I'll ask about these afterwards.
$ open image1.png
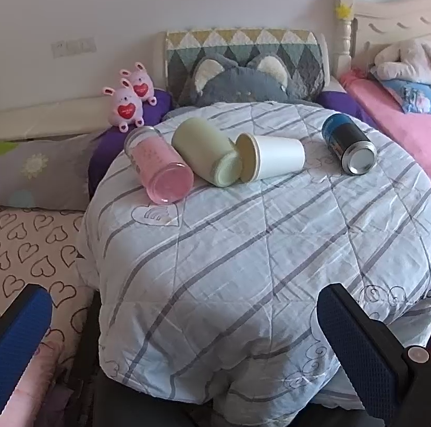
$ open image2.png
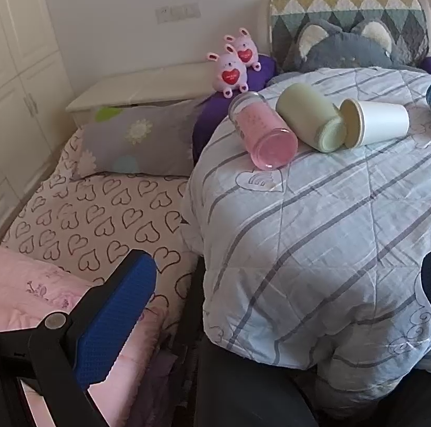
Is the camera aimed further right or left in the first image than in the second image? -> right
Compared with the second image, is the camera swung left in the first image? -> no
